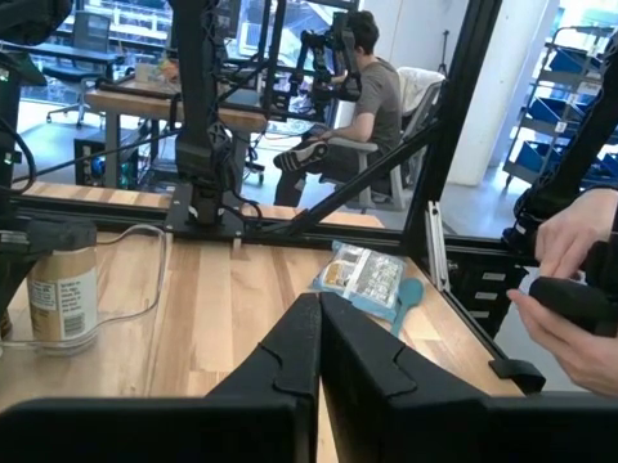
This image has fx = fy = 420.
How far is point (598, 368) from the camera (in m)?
0.301
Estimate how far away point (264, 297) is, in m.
0.554
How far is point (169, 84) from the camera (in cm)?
208.6
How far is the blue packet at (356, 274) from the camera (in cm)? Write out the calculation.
True size ≈ 9.8 cm
Endpoints: (330, 263), (396, 291)
Size in pixels = √((396 - 330)² + (291 - 263)²) = 72 px
Distance from the camera = focal length × true size / size in pixels = 420 × 9.8 / 72 = 57.2 cm
